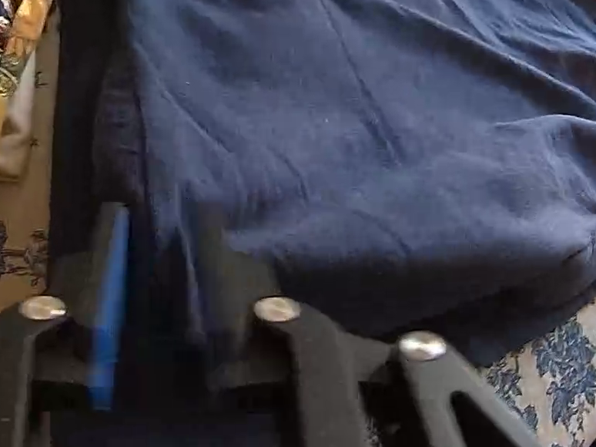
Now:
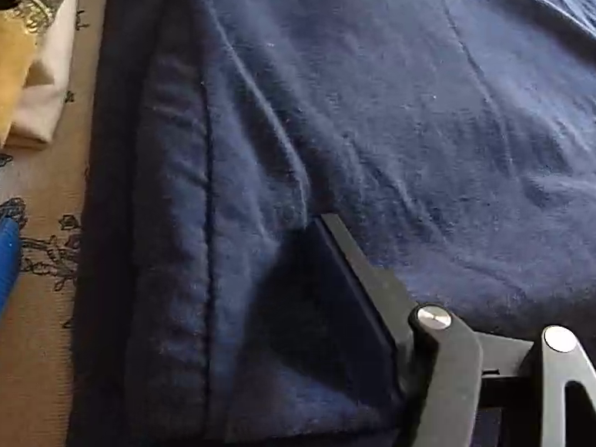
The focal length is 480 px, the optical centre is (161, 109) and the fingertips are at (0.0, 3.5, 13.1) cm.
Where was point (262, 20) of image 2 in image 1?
[183, 73]
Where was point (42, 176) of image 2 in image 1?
[17, 203]
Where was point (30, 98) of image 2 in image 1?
[4, 145]
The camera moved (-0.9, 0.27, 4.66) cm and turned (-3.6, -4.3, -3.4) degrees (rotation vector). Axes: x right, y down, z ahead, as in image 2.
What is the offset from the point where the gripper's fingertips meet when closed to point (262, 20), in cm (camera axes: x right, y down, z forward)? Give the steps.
In image 1: (183, 73)
Lens distortion: too large to triangulate
Depth by eye ≈ 15.9 cm
Right of the camera = (x − centre x) × depth ÷ focal length = (262 − 161) × 15.9 ÷ 480 = 3.3 cm
Down from the camera = (y − centre y) × depth ÷ focal length = (20 − 109) × 15.9 ÷ 480 = -2.9 cm
Offset = (right, down, depth) − fingertips = (3.3, -2.9, 15.9) − (0.0, 3.5, 13.1) = (3.3, -6.4, 2.8) cm
Between the fingers? no
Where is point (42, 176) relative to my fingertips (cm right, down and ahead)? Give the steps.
In image 1: (17, 203)
Lens distortion: too large to triangulate
Depth by eye ≈ 14.0 cm
Right of the camera = (x − centre x) × depth ÷ focal length = (42 − 161) × 14.0 ÷ 480 = -3.5 cm
Down from the camera = (y − centre y) × depth ÷ focal length = (176 − 109) × 14.0 ÷ 480 = 2.0 cm
Offset = (right, down, depth) − fingertips = (-3.5, 2.0, 14.0) − (0.0, 3.5, 13.1) = (-3.5, -1.5, 0.9) cm
Between the fingers? maybe
